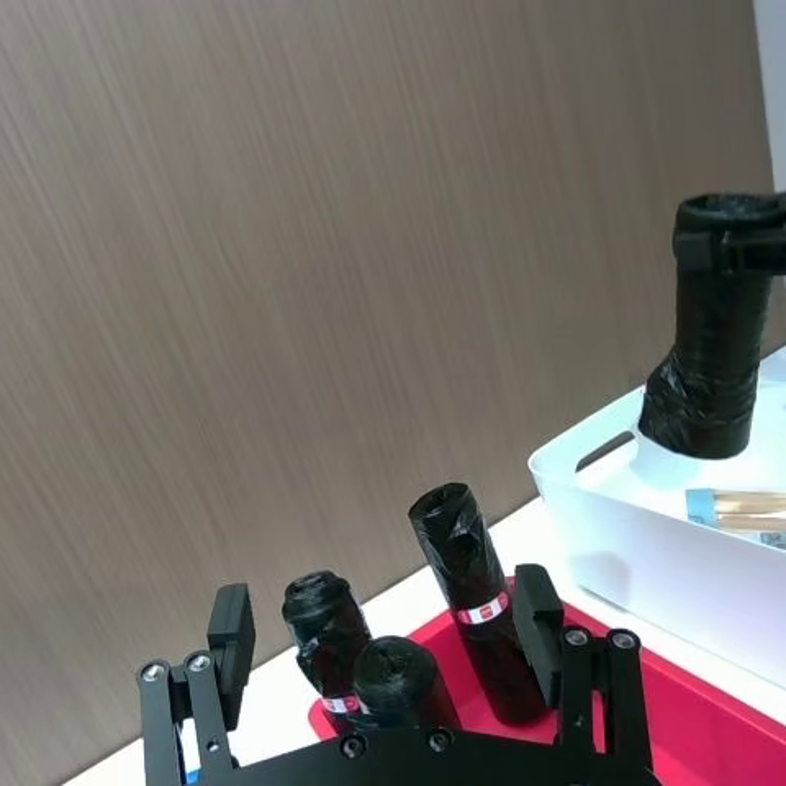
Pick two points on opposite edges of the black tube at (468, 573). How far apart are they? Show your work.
Physical size ≈ 16.1 cm
Endpoints: (434, 488), (527, 721)
Size in the image = √((527 - 434)² + (721 - 488)²) = 251 px
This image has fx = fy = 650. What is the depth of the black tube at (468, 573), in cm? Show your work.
Depth = focal length · physical size / size in the image = 650 · 16.1 / 251 = 41.7 cm
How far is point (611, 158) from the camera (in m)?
0.666
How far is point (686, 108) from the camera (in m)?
0.702
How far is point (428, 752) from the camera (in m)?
0.118
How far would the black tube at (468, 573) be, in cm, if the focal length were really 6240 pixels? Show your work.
Depth = focal length · physical size / size in the image = 6240 · 16.1 / 251 = 400.3 cm
